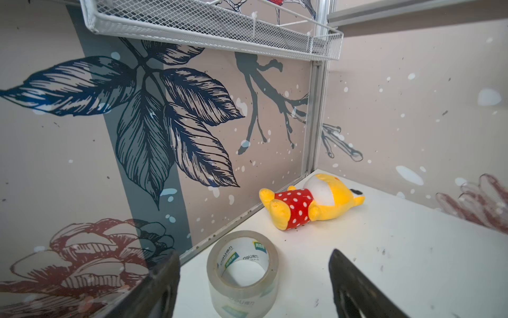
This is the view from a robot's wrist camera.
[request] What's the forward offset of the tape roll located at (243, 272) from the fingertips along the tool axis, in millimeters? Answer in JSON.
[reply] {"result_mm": 115}
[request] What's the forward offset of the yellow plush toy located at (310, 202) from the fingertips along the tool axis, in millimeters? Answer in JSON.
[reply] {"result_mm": 216}
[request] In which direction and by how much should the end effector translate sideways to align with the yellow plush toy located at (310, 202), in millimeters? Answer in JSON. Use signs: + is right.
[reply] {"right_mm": 118}
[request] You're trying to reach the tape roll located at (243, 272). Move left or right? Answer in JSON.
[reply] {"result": "left"}
